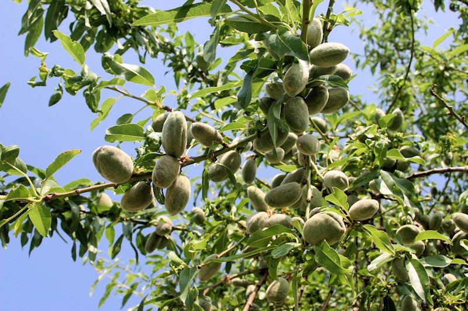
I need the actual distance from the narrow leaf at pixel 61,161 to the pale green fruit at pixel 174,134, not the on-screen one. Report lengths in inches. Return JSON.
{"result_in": 4.0}

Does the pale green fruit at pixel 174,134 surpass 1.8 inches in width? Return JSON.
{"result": false}

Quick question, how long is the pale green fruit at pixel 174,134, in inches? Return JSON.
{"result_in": 1.4}

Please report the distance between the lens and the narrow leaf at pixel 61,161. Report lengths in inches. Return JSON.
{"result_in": 19.3}

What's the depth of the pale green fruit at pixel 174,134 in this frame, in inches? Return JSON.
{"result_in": 18.5}

